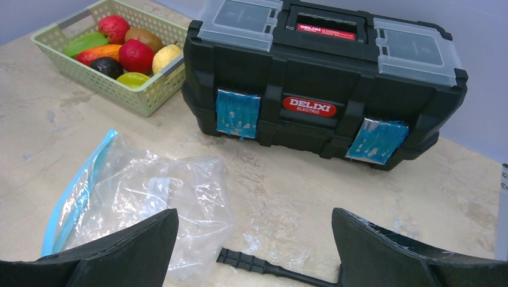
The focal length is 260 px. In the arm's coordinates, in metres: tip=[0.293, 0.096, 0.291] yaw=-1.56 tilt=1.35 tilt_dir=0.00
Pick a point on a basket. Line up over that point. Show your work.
Basket: pixel (144, 98)
Going straight down, the gripper lands at: (243, 283)
Error right in the image: about -0.195 m
Error up in the image: about 0.299 m
Image right, in the arm's axes = (cos(yaw), sin(yaw)) = (cos(-1.56), sin(-1.56)) = (0.011, -1.000)
Image up, in the arm's axes = (-sin(yaw), cos(yaw)) = (1.000, 0.011)
Move = error right * image right + error up * image up = -0.195 * (0.011, -1.000) + 0.299 * (1.000, 0.011) = (0.297, 0.198) m
New position = tip + move = (0.293, 0.096) + (0.297, 0.198) = (0.590, 0.294) m
Length of the move = sqrt(0.297^2 + 0.198^2) = 0.357 m
Lined up before moving (within 0.02 m)? 0.357 >= 0.02, so no
